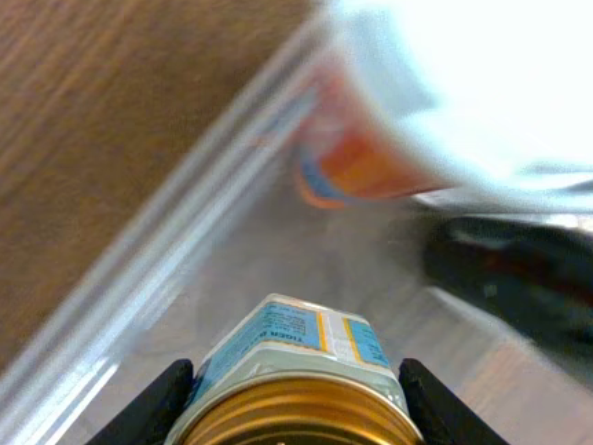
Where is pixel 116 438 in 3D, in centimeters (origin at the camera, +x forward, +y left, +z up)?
(6.3, 2.6, -3.1)

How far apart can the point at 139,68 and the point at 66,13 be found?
32mm

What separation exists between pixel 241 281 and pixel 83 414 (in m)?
0.080

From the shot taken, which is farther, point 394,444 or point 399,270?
point 399,270

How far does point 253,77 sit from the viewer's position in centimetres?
16.7

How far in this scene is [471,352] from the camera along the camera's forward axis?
178 millimetres

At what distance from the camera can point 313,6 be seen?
0.545 ft

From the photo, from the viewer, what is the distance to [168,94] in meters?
0.165

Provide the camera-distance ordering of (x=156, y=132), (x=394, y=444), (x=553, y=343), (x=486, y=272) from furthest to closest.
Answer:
1. (x=156, y=132)
2. (x=486, y=272)
3. (x=553, y=343)
4. (x=394, y=444)

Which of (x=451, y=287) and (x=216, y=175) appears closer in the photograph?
(x=451, y=287)

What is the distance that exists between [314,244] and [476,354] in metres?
0.080

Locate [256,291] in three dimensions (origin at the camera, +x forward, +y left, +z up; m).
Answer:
(0.172, 0.015, -0.026)

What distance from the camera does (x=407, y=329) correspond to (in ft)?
0.578

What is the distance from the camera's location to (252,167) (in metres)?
0.169

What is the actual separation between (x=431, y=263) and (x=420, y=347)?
39 millimetres

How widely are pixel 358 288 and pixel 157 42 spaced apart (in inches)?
4.68

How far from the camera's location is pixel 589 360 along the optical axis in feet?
0.322

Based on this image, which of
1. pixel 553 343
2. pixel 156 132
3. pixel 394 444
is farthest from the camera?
pixel 156 132

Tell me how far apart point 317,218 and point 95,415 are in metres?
0.114

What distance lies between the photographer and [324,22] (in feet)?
0.547

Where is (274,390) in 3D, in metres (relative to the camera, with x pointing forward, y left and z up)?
(0.063, 0.003, -0.024)

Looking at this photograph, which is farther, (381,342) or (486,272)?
(381,342)

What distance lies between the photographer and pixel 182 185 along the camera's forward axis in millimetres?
168
